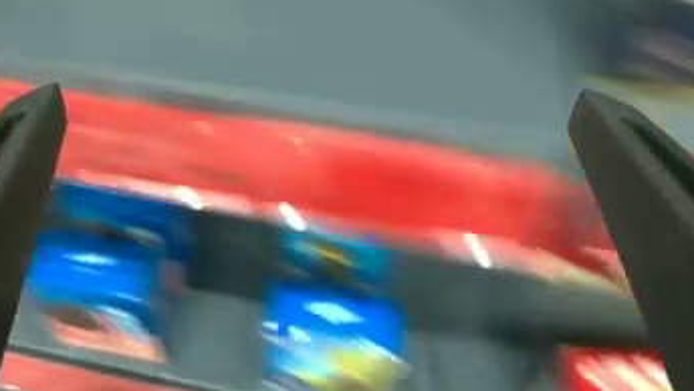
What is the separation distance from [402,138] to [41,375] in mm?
435

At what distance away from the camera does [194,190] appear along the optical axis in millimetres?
251

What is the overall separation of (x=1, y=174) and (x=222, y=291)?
0.50 meters

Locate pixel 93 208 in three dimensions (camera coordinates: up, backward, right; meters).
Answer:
(-0.011, -0.515, -0.202)

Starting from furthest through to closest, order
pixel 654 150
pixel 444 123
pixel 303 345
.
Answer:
pixel 303 345 → pixel 444 123 → pixel 654 150

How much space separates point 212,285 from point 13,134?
493 millimetres

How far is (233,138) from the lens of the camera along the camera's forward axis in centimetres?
23.9

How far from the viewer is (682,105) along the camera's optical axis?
0.24m

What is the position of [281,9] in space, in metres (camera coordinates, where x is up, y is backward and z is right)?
(0.075, -0.261, -0.026)

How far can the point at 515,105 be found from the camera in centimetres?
24.0

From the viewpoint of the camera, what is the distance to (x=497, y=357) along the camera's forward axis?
58.3 centimetres

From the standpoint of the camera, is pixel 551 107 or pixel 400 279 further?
pixel 400 279

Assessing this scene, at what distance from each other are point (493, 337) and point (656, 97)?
14.96 inches

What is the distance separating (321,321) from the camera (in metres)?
0.47

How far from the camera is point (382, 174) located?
24.0cm

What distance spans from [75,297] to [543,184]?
0.35 meters

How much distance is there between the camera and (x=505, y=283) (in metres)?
0.62

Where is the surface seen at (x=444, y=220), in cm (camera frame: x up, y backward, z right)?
(-0.9, -24.4, 3.4)

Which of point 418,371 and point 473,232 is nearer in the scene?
point 473,232

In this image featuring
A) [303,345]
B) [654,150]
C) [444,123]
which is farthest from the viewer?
[303,345]

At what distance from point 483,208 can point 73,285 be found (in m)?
0.33

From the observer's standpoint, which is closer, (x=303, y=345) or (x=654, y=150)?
(x=654, y=150)

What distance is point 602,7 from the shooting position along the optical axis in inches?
10.60
